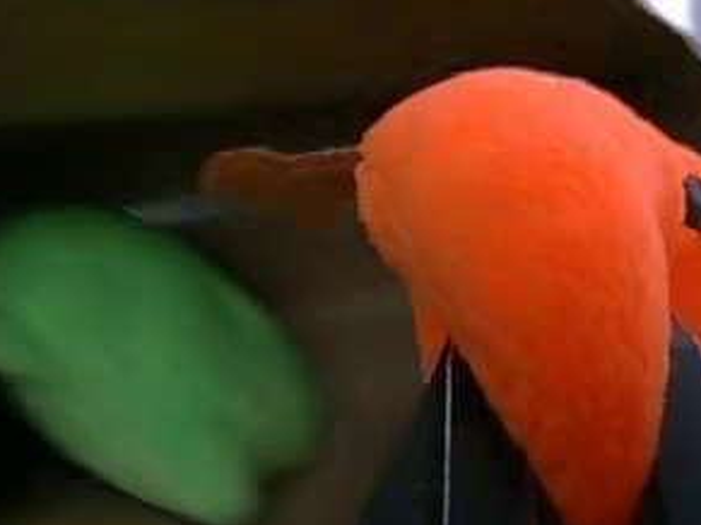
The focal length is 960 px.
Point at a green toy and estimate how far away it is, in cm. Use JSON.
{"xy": [155, 374], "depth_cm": 21.9}
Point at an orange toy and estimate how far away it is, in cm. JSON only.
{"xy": [545, 225], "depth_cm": 7.1}
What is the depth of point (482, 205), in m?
0.07
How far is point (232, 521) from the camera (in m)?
0.23
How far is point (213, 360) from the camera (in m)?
0.23
